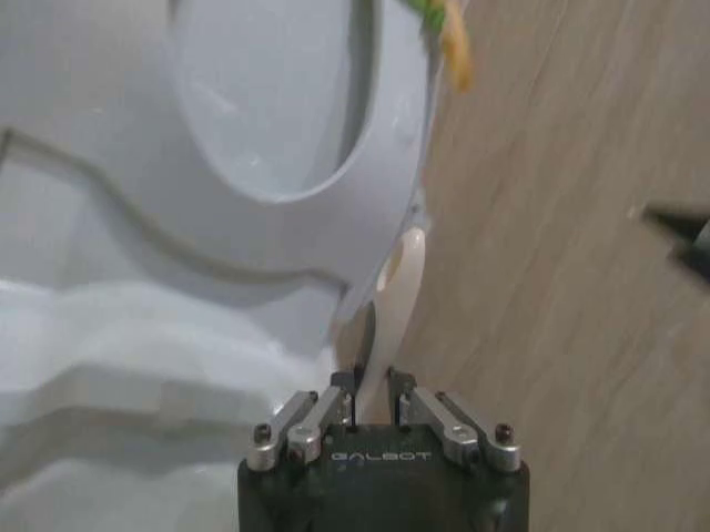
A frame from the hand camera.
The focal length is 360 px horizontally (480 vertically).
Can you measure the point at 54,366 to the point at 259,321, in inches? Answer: 6.7 inches
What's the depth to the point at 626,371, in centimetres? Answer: 48.6 centimetres
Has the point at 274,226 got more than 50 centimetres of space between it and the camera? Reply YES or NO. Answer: NO
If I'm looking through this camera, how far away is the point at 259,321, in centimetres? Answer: 38.8 centimetres
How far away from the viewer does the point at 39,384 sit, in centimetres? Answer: 27.0 centimetres
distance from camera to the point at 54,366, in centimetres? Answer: 27.7 centimetres
